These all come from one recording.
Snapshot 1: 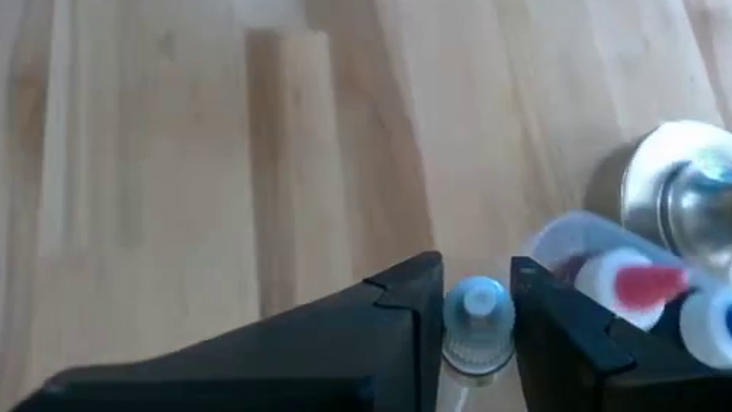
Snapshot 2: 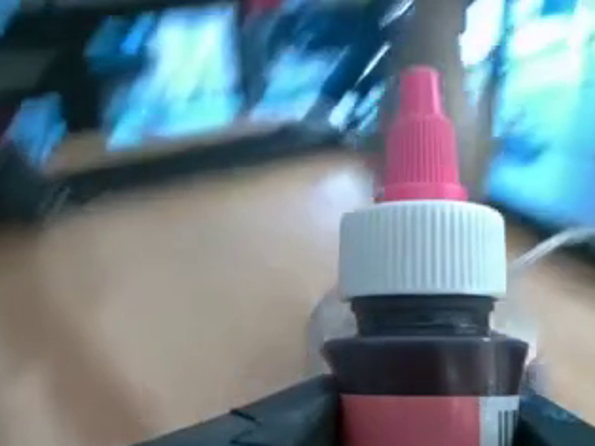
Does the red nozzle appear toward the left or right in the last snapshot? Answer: right
